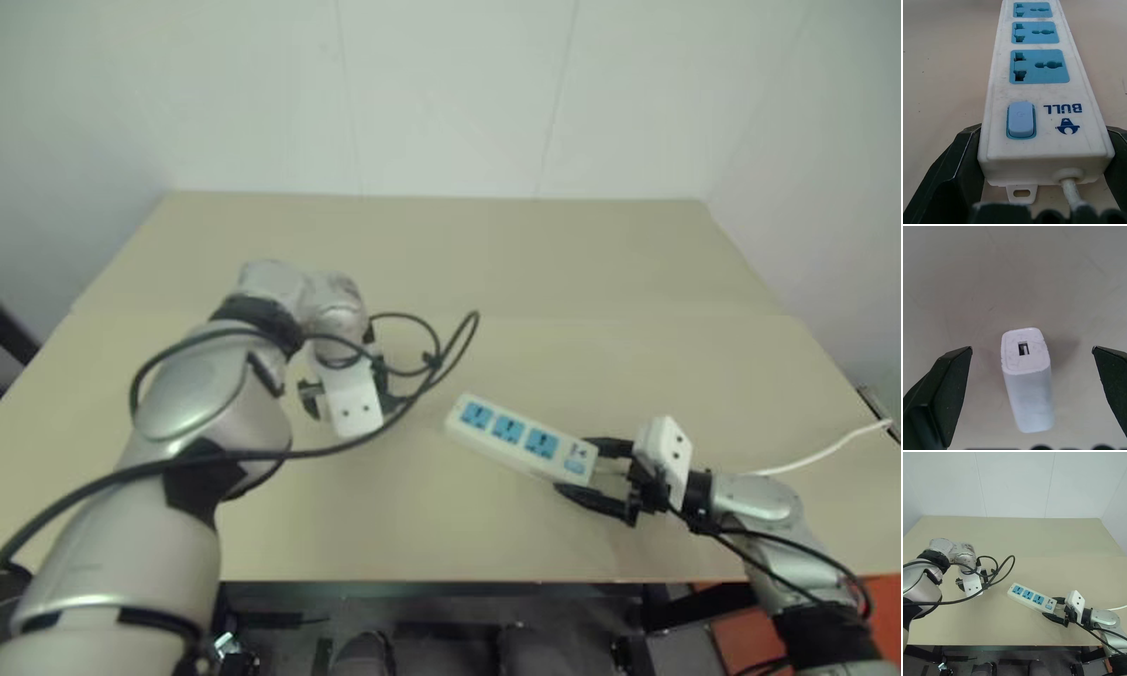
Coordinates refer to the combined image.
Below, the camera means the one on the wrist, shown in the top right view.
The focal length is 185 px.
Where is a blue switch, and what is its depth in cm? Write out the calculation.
Pixel: (1020, 120)
Edges: (1007, 119), (1034, 119)
Size in pixels = 1034 − 1007 = 27 px
Real size ≈ 1.1 cm
Distance from the camera = focal length × real size ÷ size in pixels = 185 × 1.1 ÷ 27 = 7.5 cm
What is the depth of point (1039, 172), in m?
0.076
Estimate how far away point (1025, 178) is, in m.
0.079
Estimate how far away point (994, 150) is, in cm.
6.9
